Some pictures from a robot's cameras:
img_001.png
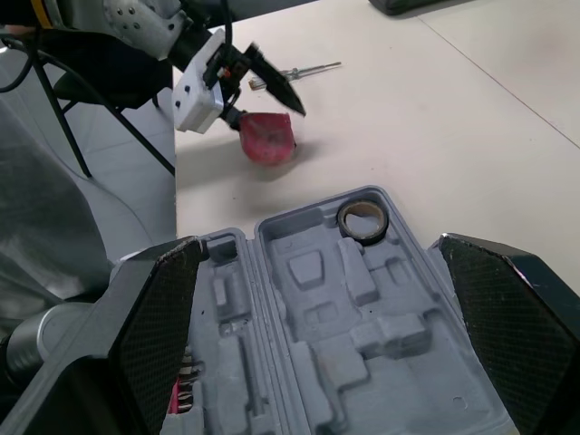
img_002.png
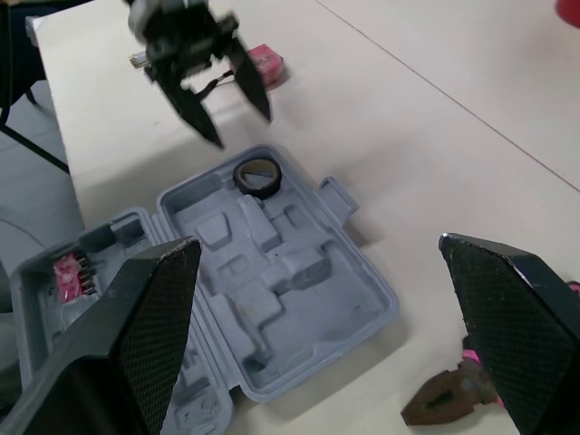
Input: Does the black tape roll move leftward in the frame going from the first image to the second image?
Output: yes
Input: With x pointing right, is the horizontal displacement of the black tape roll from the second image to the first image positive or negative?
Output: positive
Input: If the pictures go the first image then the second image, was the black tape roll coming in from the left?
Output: no
